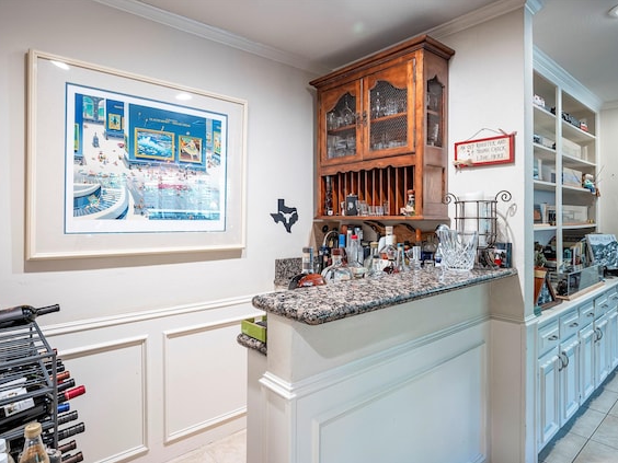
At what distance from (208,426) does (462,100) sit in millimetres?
2439

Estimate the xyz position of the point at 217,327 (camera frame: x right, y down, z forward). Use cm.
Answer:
(-57, 60, 232)

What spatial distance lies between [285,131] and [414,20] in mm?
1045

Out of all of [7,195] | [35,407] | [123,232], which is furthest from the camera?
[123,232]

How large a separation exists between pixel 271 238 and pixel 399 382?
1.41 m

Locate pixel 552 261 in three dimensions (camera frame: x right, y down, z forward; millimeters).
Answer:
(1821, 221, 2897)

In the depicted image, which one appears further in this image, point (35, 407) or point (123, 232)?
point (123, 232)

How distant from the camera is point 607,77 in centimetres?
309

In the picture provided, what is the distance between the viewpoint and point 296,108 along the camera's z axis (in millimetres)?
2733

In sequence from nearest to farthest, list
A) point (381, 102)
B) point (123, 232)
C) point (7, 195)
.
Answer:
point (7, 195)
point (123, 232)
point (381, 102)

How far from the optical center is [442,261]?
1.99 metres

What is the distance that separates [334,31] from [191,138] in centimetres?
108

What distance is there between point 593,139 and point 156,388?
4340 mm

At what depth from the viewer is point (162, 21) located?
2.05 meters

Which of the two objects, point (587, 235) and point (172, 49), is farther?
point (587, 235)

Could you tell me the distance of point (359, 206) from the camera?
8.38 feet

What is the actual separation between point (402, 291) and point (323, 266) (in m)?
1.50

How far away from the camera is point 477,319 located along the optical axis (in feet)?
6.35

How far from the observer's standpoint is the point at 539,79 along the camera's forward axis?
2780mm

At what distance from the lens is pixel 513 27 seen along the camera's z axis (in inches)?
76.4

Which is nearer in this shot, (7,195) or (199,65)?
(7,195)

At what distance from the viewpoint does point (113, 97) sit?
74.2 inches

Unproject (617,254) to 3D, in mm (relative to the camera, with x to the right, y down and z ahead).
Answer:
(2752, 206, 3485)
